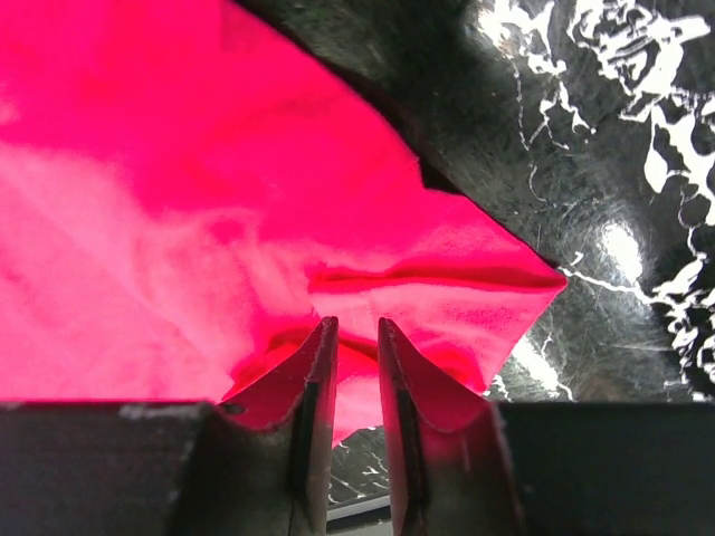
How far laterally do the gripper fingers have to travel to be aligned with the magenta cloth located at (207, 198)?
(A) 2 inches to the left (B) 2 inches to the right
=> A
Tool tip moves 0.8 inches along its heading. Still short of the magenta cloth located at (207, 198) afterwards?
(A) No (B) Yes
=> B
